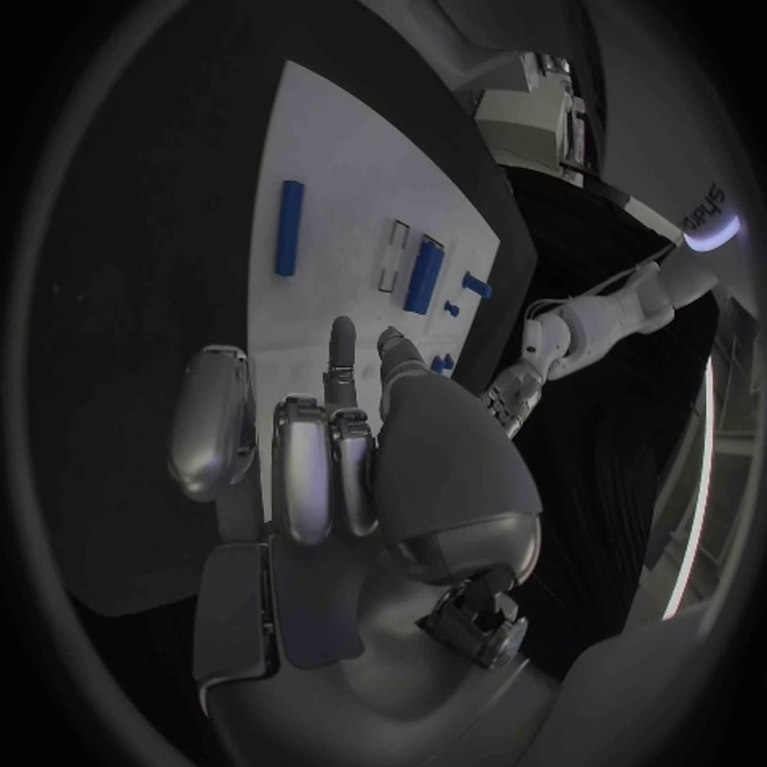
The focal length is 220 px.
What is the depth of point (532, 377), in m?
0.35
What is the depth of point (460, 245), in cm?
26.3
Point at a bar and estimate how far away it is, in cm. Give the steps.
Pixel: (290, 224)
Endpoints: (282, 277), (294, 181)
Apparent span = √((294 - 282)² + (277 - 181)²) = 97 px
Real span ≈ 5.2 cm
Distance = focal length · real span / apparent span = 220 · 5.2 / 97 = 11.8 cm
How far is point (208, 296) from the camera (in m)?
0.12
